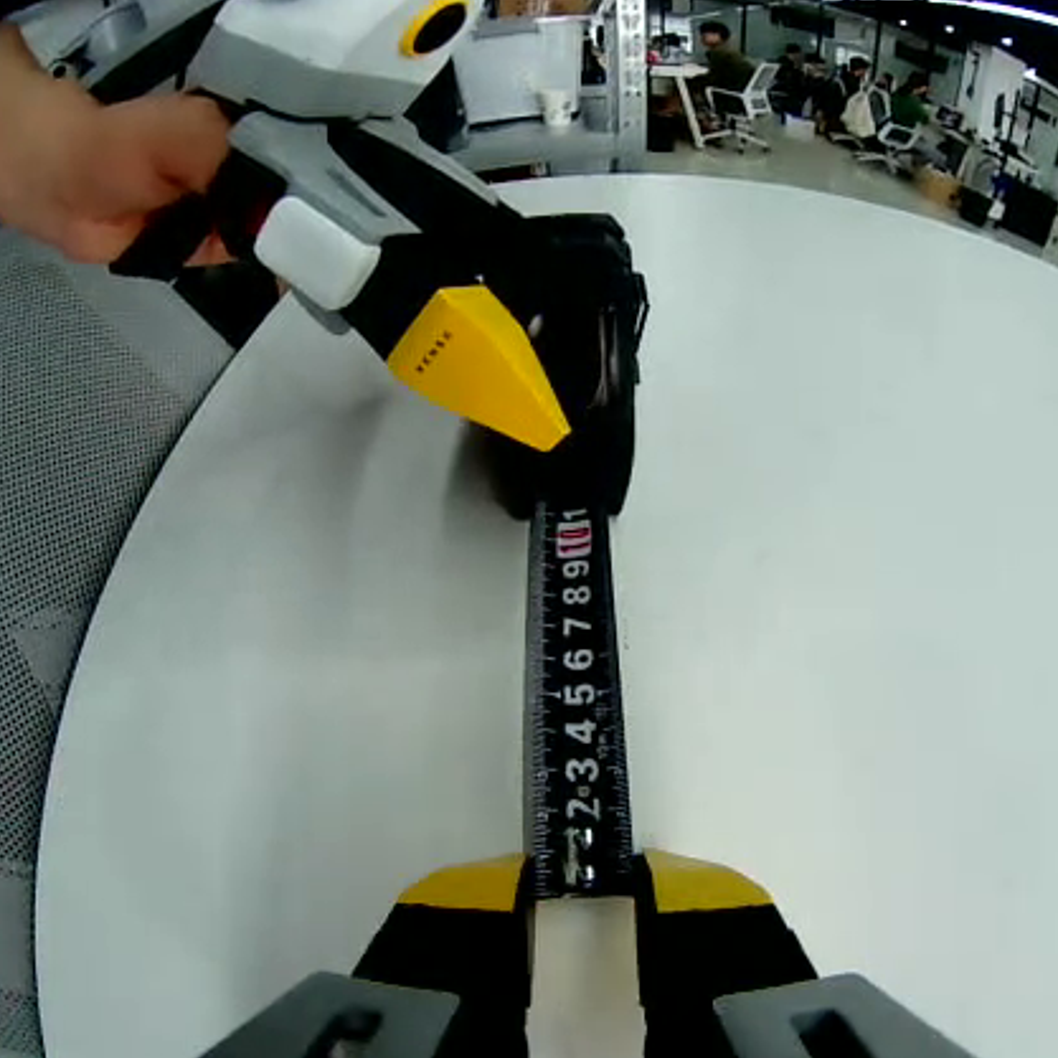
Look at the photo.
<question>Tell me if the tape measure near column 582, row 841 is wider than 1.2cm. Reply YES or NO.</question>
<answer>YES.</answer>
